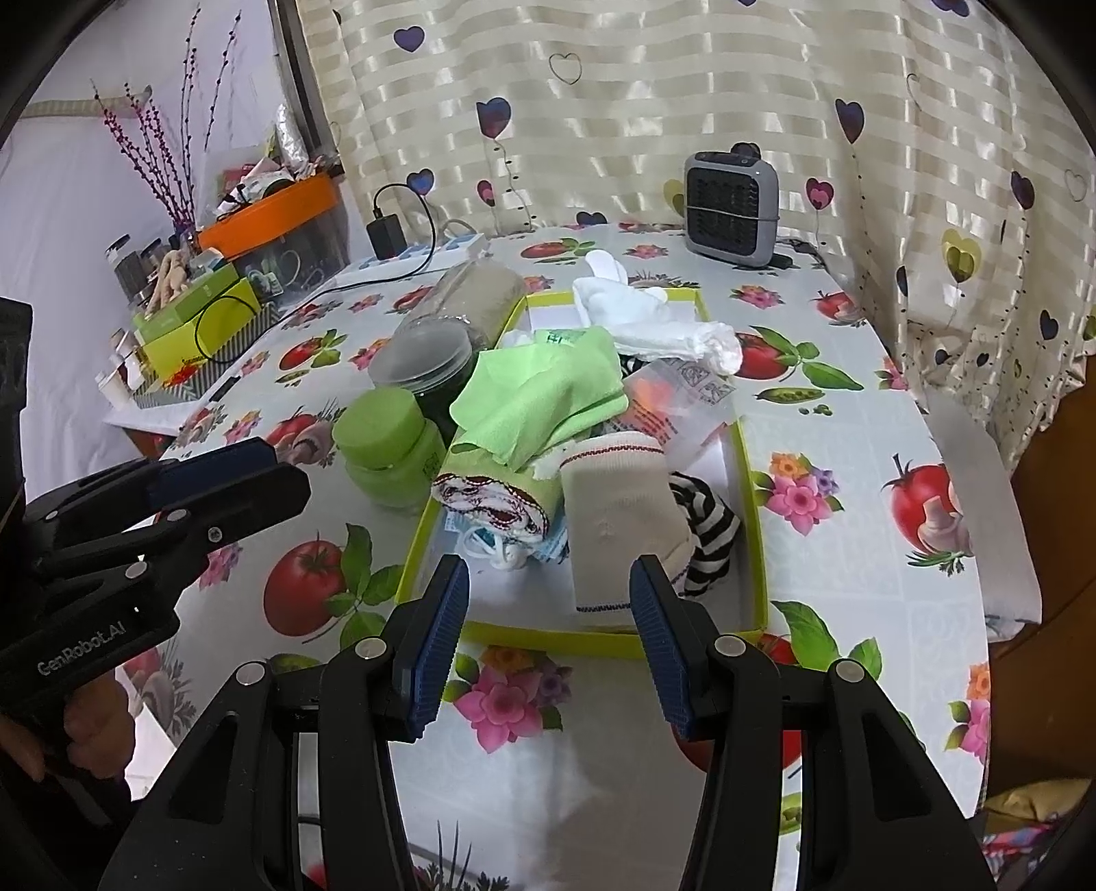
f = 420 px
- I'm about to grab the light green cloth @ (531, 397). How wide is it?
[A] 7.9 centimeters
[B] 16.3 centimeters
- [A]
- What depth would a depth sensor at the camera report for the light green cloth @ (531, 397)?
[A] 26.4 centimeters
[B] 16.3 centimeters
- [B]
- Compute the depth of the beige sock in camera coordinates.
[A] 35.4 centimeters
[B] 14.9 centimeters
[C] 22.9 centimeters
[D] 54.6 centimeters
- [B]
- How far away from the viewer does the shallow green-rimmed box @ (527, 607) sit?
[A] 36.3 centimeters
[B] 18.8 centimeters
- [B]
